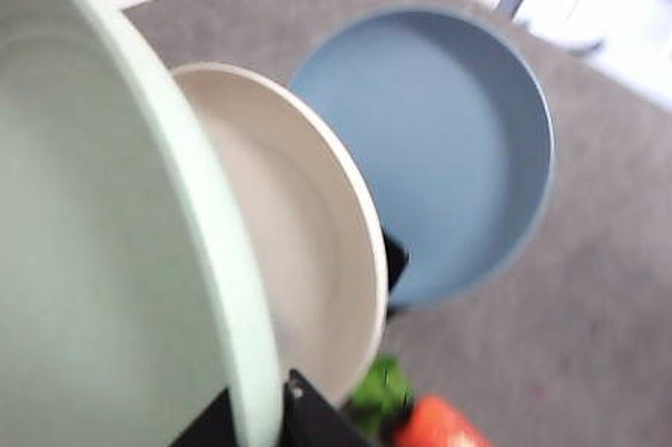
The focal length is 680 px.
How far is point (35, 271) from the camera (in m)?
0.193
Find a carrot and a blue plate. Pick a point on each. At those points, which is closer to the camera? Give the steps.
Carrot: at (437, 438), depth ≈ 39.6 cm
Blue plate: at (437, 110), depth ≈ 47.1 cm
Depths: 39.6 < 47.1
Answer: carrot
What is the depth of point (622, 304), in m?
0.544
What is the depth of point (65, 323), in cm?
18.8
